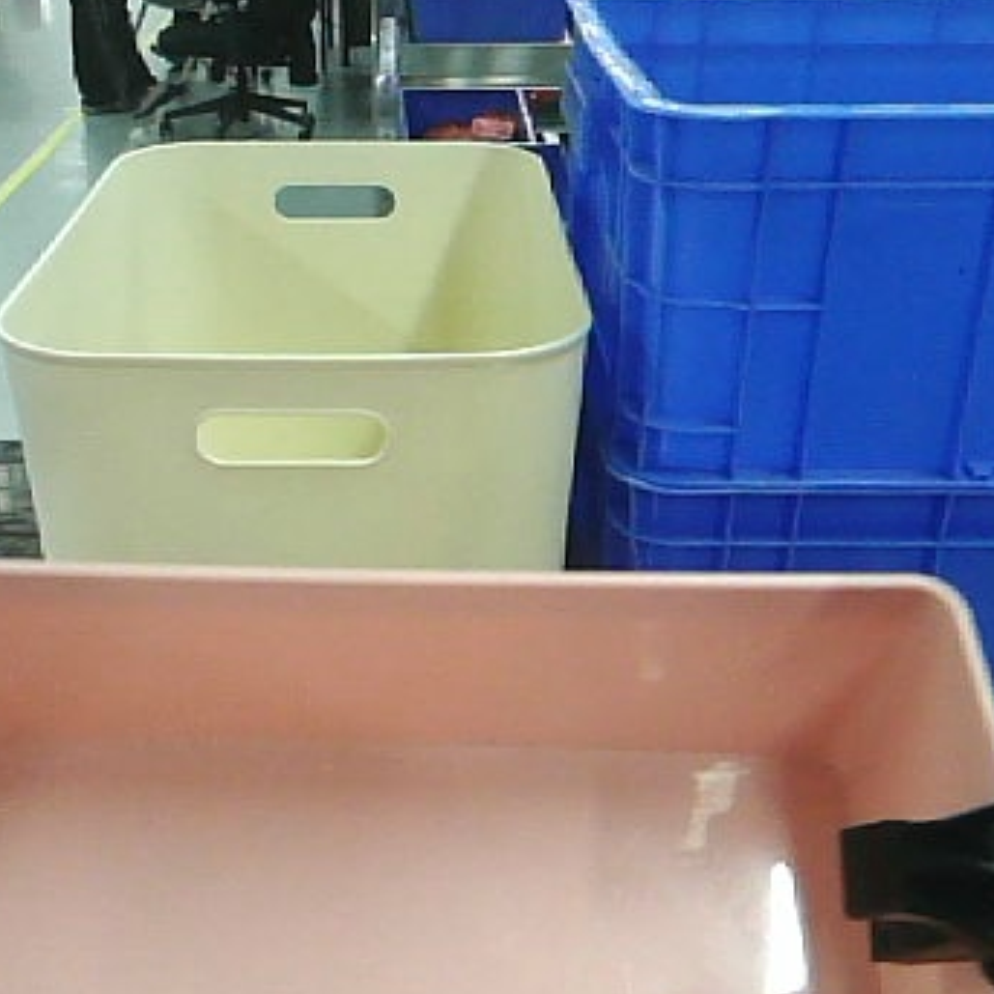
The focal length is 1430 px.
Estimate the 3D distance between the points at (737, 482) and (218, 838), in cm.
26.9
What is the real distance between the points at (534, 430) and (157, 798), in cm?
21.5
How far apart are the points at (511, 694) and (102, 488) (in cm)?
21.3
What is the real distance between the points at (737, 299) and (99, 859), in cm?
32.6
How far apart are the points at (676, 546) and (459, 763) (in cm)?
18.1
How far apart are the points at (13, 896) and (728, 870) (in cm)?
23.5
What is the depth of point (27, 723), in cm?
48.8
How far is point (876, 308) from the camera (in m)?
0.584
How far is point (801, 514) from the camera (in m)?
0.622
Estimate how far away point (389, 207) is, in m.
0.897
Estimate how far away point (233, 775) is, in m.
0.492
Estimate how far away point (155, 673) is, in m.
0.463
